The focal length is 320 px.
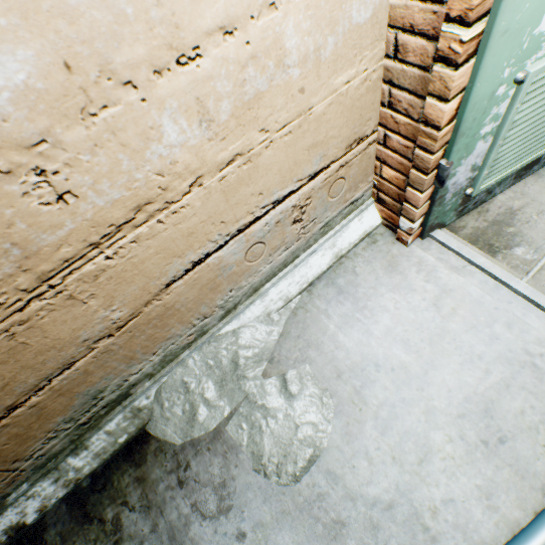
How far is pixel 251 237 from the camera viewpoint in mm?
1362

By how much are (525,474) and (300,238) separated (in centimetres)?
133

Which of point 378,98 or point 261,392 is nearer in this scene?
point 378,98

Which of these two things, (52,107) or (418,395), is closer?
(52,107)

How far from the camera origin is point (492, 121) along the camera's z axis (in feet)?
4.11

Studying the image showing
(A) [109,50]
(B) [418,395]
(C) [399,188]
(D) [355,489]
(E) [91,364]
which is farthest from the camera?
(C) [399,188]

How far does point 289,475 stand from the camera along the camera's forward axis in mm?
1382

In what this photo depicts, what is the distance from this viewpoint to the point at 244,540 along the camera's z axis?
4.32 ft

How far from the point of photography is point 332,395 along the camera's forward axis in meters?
1.51

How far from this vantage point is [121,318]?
1.18 metres

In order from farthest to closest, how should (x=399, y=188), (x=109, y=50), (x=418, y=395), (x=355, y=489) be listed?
(x=399, y=188)
(x=418, y=395)
(x=355, y=489)
(x=109, y=50)

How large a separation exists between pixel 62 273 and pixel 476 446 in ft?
5.38

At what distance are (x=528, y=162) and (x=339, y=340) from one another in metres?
1.39

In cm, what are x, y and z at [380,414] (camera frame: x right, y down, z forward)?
(49, 64, 143)

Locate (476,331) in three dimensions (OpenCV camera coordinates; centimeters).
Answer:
(99, 28, 152)

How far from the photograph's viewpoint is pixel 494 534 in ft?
3.83

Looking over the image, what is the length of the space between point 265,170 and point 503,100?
948 mm

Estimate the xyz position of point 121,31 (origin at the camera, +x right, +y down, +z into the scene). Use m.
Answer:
(-0.31, -0.49, 0.66)

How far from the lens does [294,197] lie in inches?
54.0

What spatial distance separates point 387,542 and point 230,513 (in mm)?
630

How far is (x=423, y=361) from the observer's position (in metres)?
1.50

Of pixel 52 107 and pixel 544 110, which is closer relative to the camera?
pixel 52 107

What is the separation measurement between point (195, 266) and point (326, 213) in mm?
734
